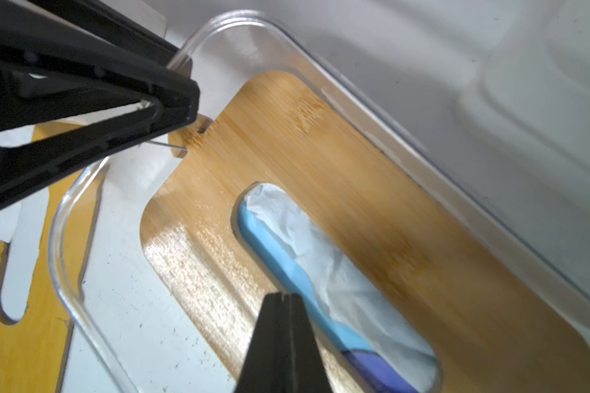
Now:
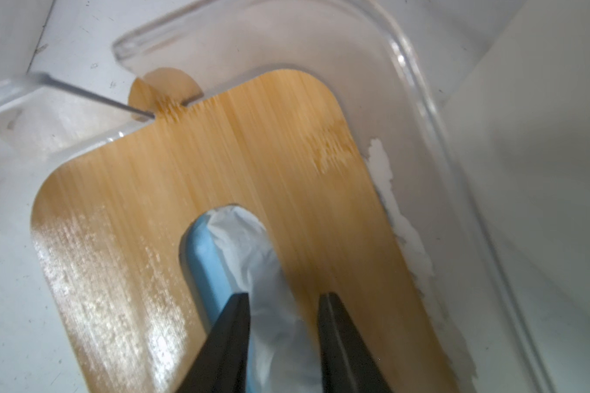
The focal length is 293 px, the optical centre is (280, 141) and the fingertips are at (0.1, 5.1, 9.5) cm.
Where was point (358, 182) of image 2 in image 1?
[336, 125]
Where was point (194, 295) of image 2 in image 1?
[253, 255]
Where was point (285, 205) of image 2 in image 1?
[289, 167]
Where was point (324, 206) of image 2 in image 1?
[317, 154]
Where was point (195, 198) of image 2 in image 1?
[228, 189]
